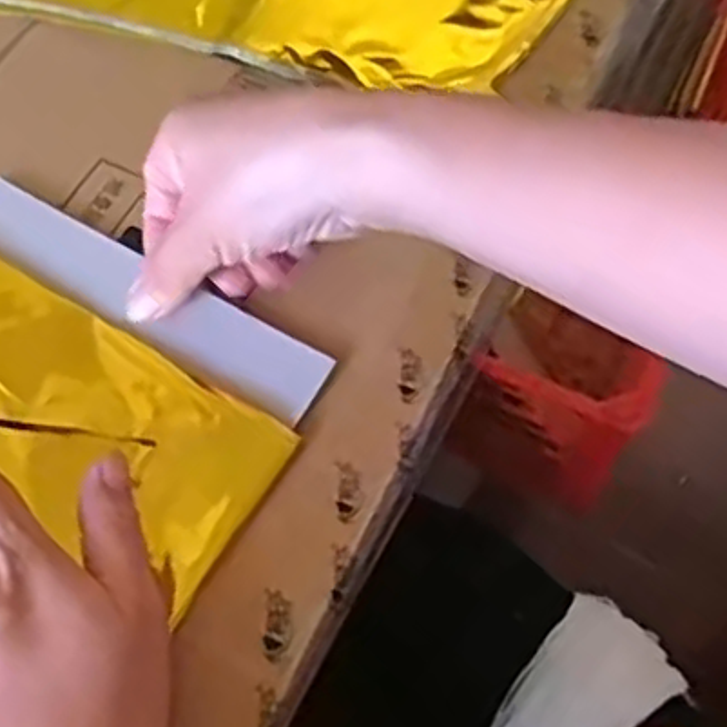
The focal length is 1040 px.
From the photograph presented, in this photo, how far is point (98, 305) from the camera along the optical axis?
1.282 feet

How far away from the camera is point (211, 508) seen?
36.2 centimetres

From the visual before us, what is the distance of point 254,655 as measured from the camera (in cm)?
34.5

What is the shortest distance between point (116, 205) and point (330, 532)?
16.3cm

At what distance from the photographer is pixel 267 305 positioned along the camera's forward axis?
396mm

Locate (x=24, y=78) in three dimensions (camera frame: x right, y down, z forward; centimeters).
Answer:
(-15.2, -12.7, 44.2)

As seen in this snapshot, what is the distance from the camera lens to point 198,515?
0.360m

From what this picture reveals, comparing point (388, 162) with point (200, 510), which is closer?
point (388, 162)

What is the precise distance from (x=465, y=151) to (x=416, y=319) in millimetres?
107

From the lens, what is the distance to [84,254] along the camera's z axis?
40.1cm

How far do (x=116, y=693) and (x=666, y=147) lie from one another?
22.0 centimetres

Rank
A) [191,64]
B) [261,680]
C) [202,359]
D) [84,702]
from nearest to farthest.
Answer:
1. [84,702]
2. [261,680]
3. [202,359]
4. [191,64]

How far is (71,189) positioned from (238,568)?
0.582 feet

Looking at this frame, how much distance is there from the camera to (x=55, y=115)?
1.429ft

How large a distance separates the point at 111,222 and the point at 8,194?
4.4 cm

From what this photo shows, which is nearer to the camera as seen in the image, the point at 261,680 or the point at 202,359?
the point at 261,680

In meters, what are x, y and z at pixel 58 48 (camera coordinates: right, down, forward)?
(-0.140, -0.145, 0.451)

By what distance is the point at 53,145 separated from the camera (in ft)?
1.413

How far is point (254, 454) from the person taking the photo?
0.370 meters

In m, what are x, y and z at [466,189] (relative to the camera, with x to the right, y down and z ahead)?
(0.030, -0.052, 0.312)

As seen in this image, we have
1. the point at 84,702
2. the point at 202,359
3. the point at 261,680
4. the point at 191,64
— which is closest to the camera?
the point at 84,702

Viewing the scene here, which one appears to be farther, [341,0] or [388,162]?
[341,0]

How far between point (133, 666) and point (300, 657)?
0.060 metres
